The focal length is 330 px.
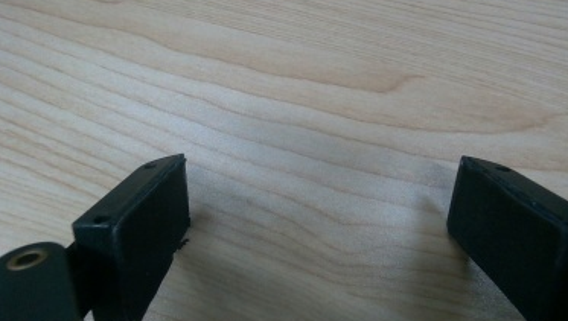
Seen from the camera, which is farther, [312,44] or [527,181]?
[312,44]

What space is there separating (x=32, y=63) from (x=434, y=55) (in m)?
0.165

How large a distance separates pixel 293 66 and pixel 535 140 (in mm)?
93

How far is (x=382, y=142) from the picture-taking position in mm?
116

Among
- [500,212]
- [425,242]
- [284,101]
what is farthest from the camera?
[284,101]

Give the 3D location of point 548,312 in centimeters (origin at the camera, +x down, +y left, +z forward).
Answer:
(2.9, -5.0, 6.2)

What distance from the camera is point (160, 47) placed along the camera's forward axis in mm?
138

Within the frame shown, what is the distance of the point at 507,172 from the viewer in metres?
0.078

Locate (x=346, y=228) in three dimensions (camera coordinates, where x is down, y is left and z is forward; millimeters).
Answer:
(21, -19, 102)

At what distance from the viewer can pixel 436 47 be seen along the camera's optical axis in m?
0.137

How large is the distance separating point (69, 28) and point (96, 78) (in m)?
0.035

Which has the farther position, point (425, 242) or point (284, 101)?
point (284, 101)

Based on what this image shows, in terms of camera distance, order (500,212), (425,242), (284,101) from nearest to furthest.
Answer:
(500,212) → (425,242) → (284,101)

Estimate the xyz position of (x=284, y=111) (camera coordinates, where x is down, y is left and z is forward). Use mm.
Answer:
(-18, 0, 123)

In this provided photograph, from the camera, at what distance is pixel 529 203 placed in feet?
0.214

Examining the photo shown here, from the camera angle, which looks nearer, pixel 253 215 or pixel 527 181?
pixel 527 181

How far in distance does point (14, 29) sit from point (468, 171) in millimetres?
185

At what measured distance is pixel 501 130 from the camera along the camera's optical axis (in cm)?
11.8

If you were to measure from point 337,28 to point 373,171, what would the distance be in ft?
0.226

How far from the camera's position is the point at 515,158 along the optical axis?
0.371ft

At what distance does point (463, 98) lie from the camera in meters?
0.125

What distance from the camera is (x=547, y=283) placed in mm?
61

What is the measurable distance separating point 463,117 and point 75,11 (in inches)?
6.74
